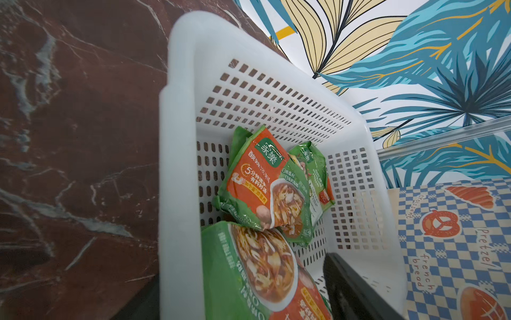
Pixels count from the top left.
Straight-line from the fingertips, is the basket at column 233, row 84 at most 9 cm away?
No.
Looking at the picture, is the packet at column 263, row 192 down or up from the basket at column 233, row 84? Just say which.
Down.
